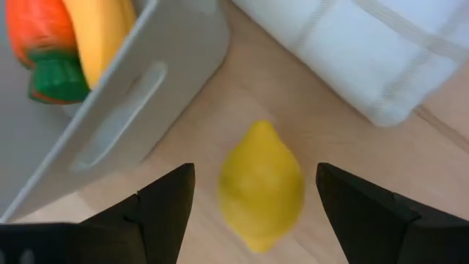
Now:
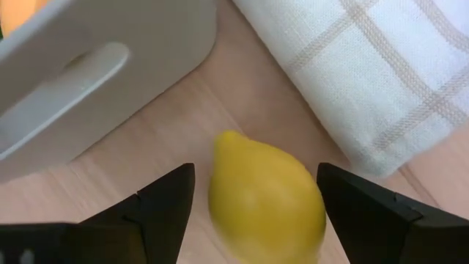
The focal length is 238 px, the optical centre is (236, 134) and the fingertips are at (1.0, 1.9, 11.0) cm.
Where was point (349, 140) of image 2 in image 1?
[359, 97]
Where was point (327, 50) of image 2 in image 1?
[321, 25]
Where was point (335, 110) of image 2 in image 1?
[341, 74]
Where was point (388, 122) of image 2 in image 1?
[391, 74]
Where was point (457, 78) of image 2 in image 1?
[453, 17]
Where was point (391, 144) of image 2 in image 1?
[398, 92]
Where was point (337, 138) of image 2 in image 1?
[349, 99]
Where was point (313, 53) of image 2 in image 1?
[310, 30]
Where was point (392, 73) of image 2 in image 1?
[386, 28]
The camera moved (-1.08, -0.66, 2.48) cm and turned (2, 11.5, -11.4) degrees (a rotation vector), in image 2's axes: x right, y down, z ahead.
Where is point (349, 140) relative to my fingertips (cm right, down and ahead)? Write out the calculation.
Match in image 1: (359, 97)
Lens distortion: small
With the camera's turn undone = (359, 97) rotated by (-2, -11.5, 11.4) degrees = (307, 126)
Shift in x = 307 − 349 = -42 px
Pixels from centre = 307 − 236 = 71 px
Depth = (focal length × move right − pixels from centre × move ahead) / shift = (238 × (-1.08) − 71 × 2.48) / (-42) = (-257.04 − 176.08) / (-42) = -433.12 / (-42) = 10.3 cm
Right of the camera = (x − centre x) × depth / focal length = (349 − 236) × 10.3 / 238 = 4.9 cm
Down from the camera = (y − centre y) × depth / focal length = (140 − 134) × 10.3 / 238 = 0.3 cm
Offset = (right, down, depth) − fingertips = (4.9, 0.3, 10.3) − (1.0, 1.9, 11.0) = (3.9, -1.6, -0.7) cm
Between the fingers? maybe
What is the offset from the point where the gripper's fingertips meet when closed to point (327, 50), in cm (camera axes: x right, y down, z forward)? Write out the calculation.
Match in image 1: (321, 25)
Lens distortion: small
With the camera's turn undone = (321, 25) rotated by (-2, -11.5, 11.4) degrees = (287, 54)
Shift in x = 287 − 327 = -40 px
Pixels from centre = 287 − 236 = 51 px
Depth = (focal length × move right − pixels from centre × move ahead) / shift = (238 × (-1.08) − 51 × 2.48) / (-40) = (-257.04 − 126.48) / (-40) = -383.52 / (-40) = 9.6 cm
Right of the camera = (x − centre x) × depth / focal length = (327 − 236) × 9.6 / 238 = 3.7 cm
Down from the camera = (y − centre y) × depth / focal length = (50 − 134) × 9.6 / 238 = -3.4 cm
Offset = (right, down, depth) − fingertips = (3.7, -3.4, 9.6) − (1.0, 1.9, 11.0) = (2.7, -5.3, -1.4) cm
Between the fingers? no
